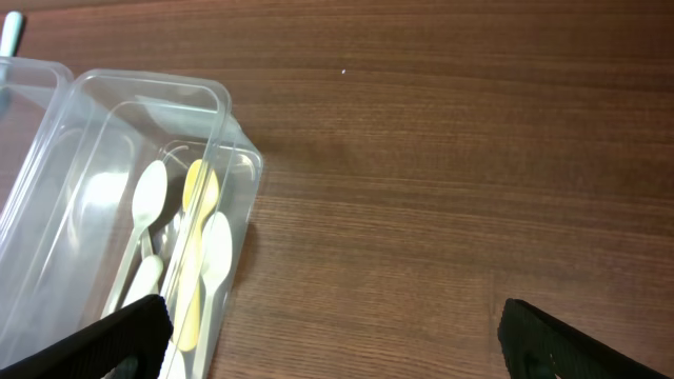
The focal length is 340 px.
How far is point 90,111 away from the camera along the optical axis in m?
0.264

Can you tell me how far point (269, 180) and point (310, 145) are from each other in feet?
0.160

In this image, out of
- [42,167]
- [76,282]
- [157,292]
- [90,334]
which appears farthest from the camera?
[76,282]

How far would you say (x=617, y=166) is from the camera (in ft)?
0.865

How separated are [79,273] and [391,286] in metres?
0.276

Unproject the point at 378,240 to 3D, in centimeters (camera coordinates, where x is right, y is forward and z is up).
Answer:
(3.6, 27.8, -4.3)

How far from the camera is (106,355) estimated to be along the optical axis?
7.0 centimetres

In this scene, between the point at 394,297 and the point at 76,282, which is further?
the point at 76,282

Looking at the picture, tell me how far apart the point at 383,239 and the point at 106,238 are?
25.8 centimetres

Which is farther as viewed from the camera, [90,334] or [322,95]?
[322,95]

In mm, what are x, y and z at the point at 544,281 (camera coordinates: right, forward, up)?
(155, 250, -69)

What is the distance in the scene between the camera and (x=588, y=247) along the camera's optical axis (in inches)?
9.88

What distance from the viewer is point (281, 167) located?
31.1cm

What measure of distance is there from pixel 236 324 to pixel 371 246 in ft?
0.417

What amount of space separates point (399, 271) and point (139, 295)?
21.8 cm

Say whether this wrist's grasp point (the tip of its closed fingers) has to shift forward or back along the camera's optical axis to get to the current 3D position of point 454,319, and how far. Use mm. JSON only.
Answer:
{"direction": "forward", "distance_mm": 158}

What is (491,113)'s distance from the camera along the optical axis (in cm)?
29.3

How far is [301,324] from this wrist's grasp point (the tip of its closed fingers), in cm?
19.1

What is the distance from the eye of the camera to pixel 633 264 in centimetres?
24.3

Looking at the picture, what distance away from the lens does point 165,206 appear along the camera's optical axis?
12.34 inches

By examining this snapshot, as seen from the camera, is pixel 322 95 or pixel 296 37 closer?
pixel 322 95

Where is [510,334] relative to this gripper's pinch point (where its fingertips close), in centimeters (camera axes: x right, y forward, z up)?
(4.7, -0.5, -0.4)

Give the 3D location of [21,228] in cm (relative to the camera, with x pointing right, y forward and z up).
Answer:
(-22.3, 24.2, -2.9)

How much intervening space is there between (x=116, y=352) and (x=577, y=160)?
0.317 metres

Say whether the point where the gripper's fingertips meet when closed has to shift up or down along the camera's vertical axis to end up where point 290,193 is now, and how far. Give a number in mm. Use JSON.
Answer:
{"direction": "up", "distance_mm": 30}

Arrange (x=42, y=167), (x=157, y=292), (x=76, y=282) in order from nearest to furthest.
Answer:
(x=42, y=167) < (x=157, y=292) < (x=76, y=282)

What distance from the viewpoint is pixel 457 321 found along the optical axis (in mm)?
252
